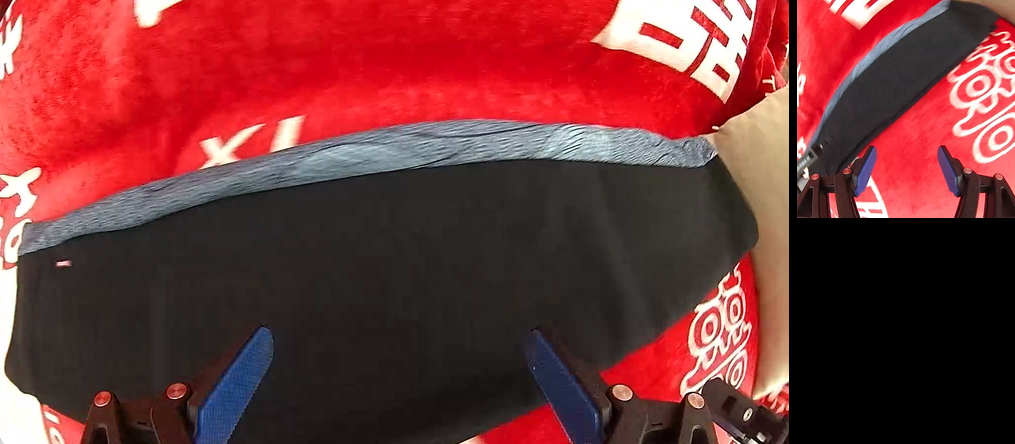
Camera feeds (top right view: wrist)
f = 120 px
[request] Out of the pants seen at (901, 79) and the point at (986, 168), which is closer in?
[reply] The point at (986, 168)
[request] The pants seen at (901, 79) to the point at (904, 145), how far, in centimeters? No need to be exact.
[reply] About 10 cm
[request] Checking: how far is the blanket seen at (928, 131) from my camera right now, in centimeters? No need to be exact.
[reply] About 15 cm
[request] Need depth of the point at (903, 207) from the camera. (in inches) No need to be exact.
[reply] About 5 in
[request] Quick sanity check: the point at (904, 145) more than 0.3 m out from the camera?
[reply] No
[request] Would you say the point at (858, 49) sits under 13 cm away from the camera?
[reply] No
